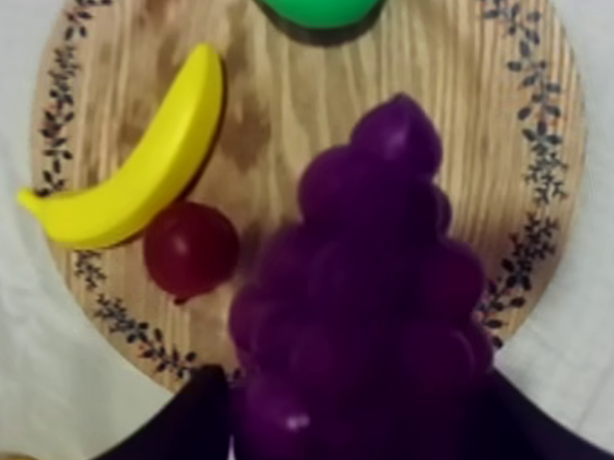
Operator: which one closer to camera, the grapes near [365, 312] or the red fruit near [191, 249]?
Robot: The grapes
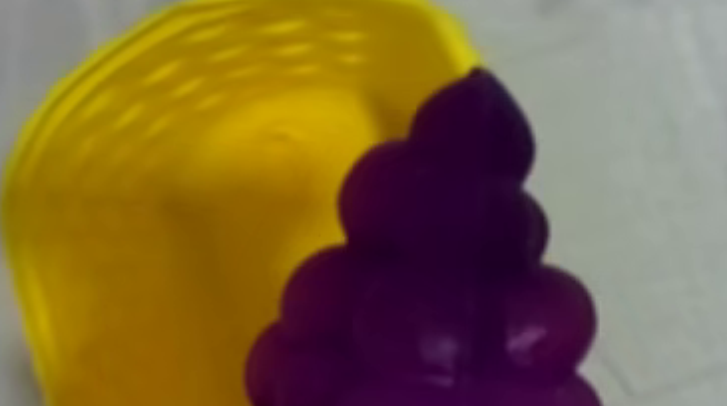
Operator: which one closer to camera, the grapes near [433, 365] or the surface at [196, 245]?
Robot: The grapes near [433, 365]
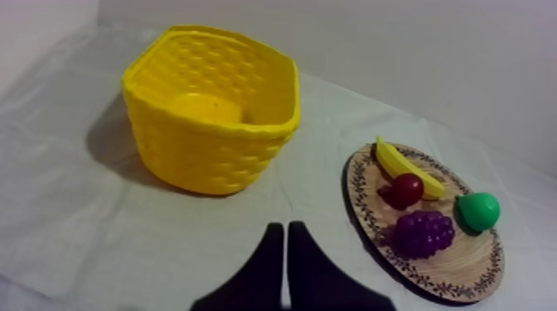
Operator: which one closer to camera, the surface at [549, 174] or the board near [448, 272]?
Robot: The board near [448, 272]
